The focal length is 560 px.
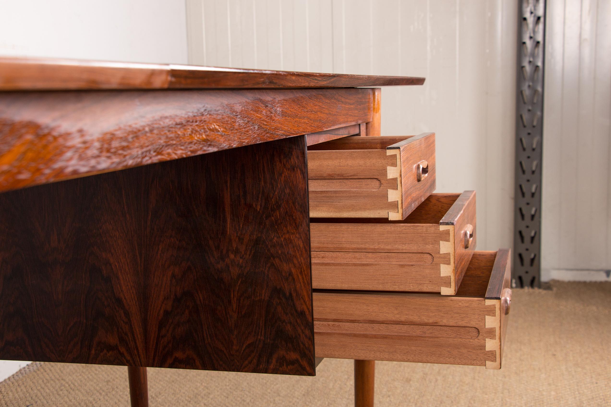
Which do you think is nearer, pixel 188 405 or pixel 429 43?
pixel 188 405

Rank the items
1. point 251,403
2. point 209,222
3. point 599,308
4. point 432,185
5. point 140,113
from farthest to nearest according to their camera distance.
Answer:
point 599,308 > point 251,403 > point 432,185 > point 209,222 > point 140,113

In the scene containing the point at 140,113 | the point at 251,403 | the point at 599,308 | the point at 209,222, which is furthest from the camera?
the point at 599,308

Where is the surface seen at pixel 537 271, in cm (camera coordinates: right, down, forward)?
(99, 29, 241)

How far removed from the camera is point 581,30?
2.32 m

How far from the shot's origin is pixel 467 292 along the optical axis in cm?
118

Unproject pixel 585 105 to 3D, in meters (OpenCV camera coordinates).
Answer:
(1.17, -0.41, 2.36)

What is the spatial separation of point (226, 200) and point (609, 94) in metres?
2.13

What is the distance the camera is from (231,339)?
2.57 ft

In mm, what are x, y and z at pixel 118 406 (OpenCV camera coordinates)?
(-509, 554, 1531)

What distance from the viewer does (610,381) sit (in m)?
1.55

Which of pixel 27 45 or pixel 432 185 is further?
pixel 27 45

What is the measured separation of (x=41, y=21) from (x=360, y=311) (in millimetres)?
1481

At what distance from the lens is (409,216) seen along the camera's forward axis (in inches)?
53.5

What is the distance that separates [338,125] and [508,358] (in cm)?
112

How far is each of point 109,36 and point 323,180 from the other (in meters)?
1.61

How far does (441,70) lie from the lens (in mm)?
2484

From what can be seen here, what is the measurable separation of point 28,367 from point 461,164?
1.88 m

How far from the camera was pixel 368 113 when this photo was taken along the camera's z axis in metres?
1.30

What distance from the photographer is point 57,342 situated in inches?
34.3

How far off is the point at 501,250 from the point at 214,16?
1988 millimetres

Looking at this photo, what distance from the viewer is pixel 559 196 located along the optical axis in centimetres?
244
